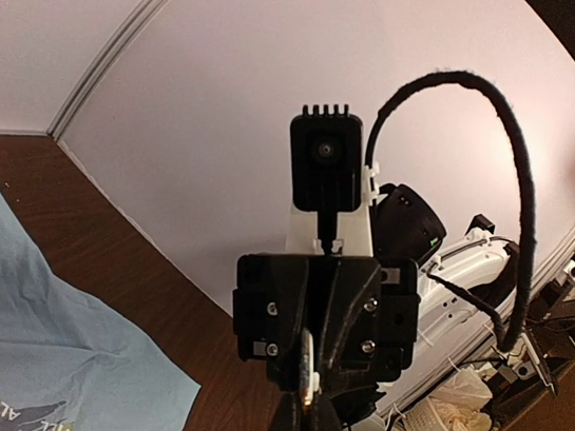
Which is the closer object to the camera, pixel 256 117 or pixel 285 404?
pixel 285 404

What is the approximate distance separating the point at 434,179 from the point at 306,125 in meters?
0.566

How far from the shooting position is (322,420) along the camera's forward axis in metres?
0.074

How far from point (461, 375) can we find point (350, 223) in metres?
0.759

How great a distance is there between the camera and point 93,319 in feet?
1.235

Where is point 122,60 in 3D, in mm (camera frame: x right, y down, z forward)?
(-356, -334, 663)

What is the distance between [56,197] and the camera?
511 mm

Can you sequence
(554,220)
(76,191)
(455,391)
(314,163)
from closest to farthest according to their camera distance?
(314,163) < (76,191) < (554,220) < (455,391)

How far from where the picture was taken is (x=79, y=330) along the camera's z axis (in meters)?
0.342

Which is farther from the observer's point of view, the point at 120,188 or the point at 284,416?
the point at 120,188

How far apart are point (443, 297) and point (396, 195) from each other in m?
0.159

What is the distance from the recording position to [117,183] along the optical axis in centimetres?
69.8

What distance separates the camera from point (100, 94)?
67.6 centimetres

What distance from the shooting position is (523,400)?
2.247m

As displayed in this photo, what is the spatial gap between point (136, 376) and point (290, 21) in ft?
2.165

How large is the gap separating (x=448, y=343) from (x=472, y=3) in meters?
0.748

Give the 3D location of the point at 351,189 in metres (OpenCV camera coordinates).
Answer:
(0.033, -0.014, 0.180)

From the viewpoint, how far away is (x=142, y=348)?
40.1cm

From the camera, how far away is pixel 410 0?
0.610 meters

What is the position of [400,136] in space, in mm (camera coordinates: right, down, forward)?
(218, -155, 654)

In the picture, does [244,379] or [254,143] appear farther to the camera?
[254,143]

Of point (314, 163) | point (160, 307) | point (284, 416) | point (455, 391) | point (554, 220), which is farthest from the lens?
point (455, 391)

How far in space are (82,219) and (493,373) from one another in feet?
3.180
